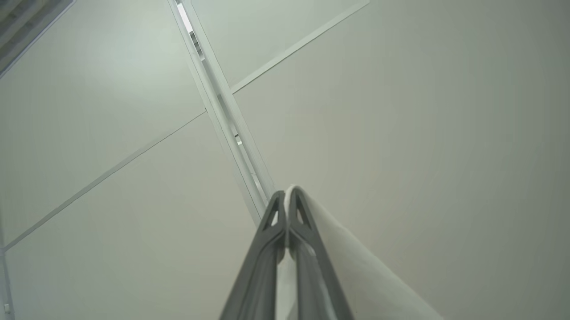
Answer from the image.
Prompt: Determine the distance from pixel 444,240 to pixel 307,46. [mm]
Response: 461 mm

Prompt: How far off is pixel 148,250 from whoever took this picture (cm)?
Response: 50.3 cm

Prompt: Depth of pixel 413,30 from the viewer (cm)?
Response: 43.0 cm

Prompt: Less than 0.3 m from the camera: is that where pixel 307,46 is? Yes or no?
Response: no

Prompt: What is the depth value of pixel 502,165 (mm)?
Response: 356 mm

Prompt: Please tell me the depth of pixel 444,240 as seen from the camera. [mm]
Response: 364 mm

